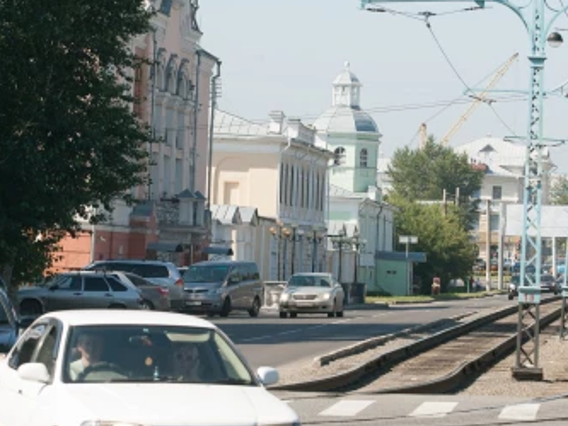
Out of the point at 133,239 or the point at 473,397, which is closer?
the point at 473,397

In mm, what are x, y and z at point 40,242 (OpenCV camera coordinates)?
(-6240, 764, 43374)

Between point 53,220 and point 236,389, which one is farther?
point 53,220

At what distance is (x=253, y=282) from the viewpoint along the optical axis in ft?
201

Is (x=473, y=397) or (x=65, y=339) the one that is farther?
(x=473, y=397)

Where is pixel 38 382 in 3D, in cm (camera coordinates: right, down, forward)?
(-172, 119, 1187)

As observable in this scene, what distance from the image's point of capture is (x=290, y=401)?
23.3 m

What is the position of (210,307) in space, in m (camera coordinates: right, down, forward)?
(-2.49, 3.21, 57.67)

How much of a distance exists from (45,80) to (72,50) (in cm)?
100

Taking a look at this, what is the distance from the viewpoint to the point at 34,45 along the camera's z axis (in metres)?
40.3

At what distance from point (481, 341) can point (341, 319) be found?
1591cm

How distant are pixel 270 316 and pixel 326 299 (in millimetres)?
2444

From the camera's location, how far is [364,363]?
29990 mm

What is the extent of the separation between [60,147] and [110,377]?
1183 inches

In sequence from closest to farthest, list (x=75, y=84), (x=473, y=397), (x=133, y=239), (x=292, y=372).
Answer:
1. (x=473, y=397)
2. (x=292, y=372)
3. (x=75, y=84)
4. (x=133, y=239)

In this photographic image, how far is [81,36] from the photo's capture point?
4049 centimetres

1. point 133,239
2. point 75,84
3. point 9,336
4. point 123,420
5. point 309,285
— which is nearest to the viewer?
point 123,420

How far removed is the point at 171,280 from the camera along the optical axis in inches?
2130

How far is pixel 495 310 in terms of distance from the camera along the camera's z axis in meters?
73.0

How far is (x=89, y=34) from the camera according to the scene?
40804 mm

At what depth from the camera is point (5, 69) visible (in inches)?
1601

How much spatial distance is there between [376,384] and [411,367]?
201 inches

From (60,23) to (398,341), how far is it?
11.0 meters
